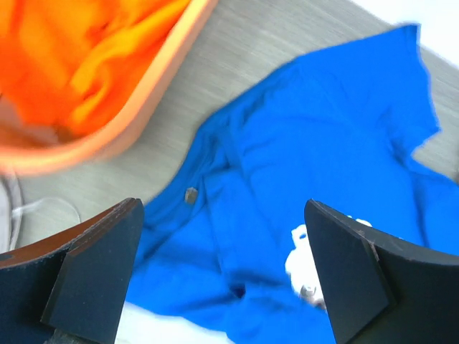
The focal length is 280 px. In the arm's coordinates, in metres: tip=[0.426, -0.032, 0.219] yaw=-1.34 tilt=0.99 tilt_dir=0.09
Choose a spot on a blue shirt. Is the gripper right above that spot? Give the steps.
Blue shirt: at (301, 143)
Going straight down, the gripper lands at: (189, 204)
Gap right in the image: about 0.147 m
Gap up in the image: about 0.080 m
Image right, in the arm's axes = (cos(yaw), sin(yaw)) = (cos(-1.34), sin(-1.34)) = (0.229, -0.973)
Image up, in the arm's axes = (-sin(yaw), cos(yaw)) = (0.973, 0.229)
Move = gap right * image right + gap up * image up = 0.147 * (0.229, -0.973) + 0.080 * (0.973, 0.229) = (0.112, -0.125) m
New position = tip + move = (0.426, -0.032) + (0.112, -0.125) = (0.538, -0.157) m
Length of the move = sqrt(0.112^2 + (-0.125)^2) = 0.168 m
Lined up (within 0.02 m)? 0.168 >= 0.02, so no
